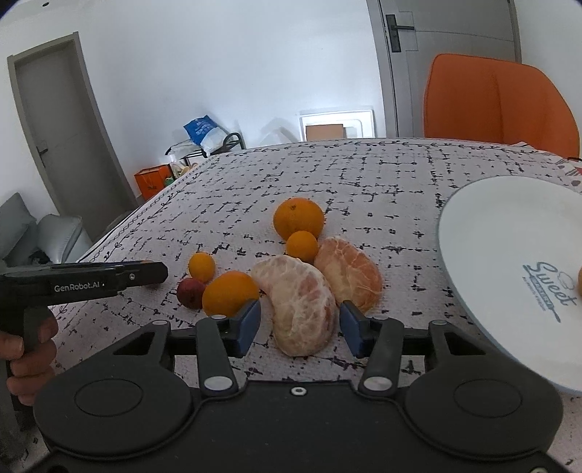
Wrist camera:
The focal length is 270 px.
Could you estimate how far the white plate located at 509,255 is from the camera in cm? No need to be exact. 16 cm.
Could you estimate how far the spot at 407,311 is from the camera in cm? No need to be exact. 16 cm.
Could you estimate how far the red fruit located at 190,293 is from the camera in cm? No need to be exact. 19 cm.
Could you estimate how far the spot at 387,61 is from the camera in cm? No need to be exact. 122 cm.
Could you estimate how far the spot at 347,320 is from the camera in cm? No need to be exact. 11 cm.
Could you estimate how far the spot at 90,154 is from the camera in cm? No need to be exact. 191 cm.
